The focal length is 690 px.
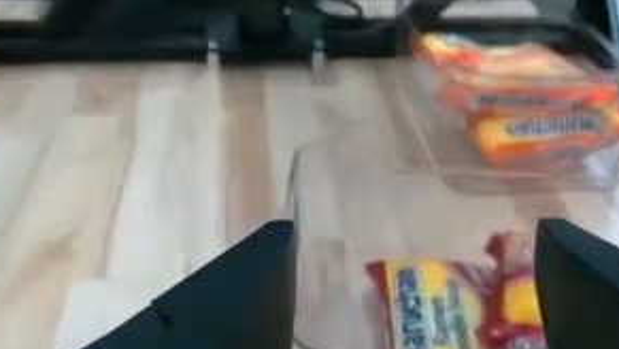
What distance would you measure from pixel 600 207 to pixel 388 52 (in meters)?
0.322

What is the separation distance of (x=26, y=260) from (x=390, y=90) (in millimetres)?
387

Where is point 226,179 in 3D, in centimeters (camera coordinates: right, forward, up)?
(-6.6, 56.9, -0.4)

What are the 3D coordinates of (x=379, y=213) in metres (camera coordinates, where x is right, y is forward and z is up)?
(0.055, 0.536, -0.030)

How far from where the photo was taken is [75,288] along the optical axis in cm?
46.5

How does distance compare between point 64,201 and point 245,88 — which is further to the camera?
point 245,88

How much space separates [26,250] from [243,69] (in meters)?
0.328

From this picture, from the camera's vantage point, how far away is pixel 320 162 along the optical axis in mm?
595

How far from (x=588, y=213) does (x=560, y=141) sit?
0.061 m

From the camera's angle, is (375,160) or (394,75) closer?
(375,160)

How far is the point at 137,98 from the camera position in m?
0.684

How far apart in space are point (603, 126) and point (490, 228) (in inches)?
5.10

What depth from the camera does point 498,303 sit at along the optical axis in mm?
394

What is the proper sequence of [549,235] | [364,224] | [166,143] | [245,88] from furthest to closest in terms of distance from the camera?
[245,88]
[166,143]
[364,224]
[549,235]

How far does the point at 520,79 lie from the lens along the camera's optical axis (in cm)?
52.8

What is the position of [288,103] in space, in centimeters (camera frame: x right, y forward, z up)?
(-2.0, 68.3, 7.1)

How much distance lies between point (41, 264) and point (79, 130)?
180 millimetres

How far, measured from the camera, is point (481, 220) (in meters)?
0.531

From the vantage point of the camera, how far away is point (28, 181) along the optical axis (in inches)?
22.09

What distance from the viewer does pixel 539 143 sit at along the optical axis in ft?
1.764

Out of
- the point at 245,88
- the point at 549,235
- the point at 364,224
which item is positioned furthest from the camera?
the point at 245,88

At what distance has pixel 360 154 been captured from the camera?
0.606m

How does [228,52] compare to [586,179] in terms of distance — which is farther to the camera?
[228,52]
